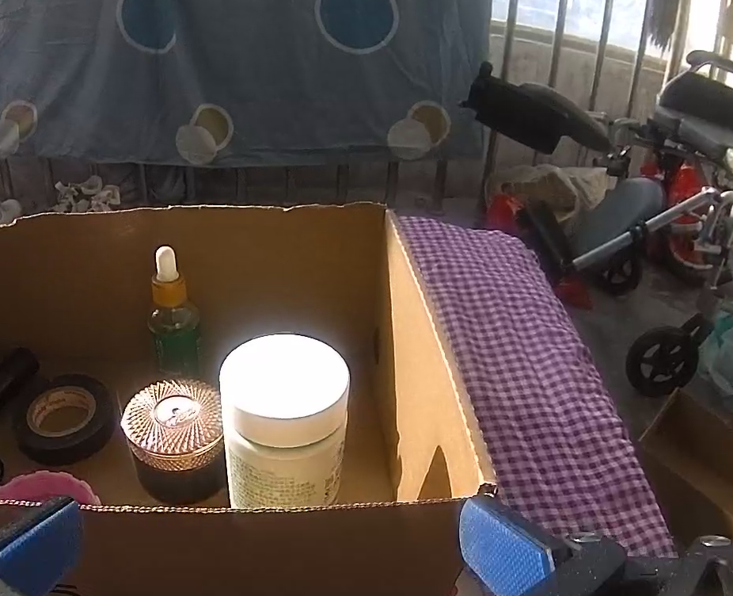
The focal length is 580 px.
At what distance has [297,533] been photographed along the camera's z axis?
17.0 cm

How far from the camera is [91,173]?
1477 millimetres

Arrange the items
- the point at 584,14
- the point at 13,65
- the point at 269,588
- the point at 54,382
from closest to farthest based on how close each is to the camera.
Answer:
1. the point at 269,588
2. the point at 54,382
3. the point at 13,65
4. the point at 584,14

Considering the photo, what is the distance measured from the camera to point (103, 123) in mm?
1384

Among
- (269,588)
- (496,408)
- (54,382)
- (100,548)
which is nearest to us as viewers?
(100,548)

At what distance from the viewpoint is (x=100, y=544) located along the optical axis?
164mm

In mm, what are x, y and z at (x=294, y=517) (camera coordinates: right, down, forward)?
(-20, 64, 165)

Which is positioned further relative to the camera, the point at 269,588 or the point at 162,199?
the point at 162,199

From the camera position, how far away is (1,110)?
1.31 meters

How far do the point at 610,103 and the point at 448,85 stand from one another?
511mm

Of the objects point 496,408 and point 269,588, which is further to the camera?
point 496,408

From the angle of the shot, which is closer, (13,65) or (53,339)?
(53,339)

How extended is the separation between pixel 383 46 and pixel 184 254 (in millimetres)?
1214

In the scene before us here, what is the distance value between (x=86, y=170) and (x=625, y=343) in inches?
56.03

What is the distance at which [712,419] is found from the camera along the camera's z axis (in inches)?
35.70

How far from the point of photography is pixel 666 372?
1052 mm

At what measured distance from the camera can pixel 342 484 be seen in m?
0.30

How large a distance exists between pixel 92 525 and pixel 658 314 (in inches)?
56.08

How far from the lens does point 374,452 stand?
1.053 feet

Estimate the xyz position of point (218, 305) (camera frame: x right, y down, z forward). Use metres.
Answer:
(-0.089, 0.004, 0.352)

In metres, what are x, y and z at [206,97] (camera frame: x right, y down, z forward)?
(-0.385, -0.511, 1.397)

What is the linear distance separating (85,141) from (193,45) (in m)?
0.39

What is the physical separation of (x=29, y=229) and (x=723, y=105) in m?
1.46
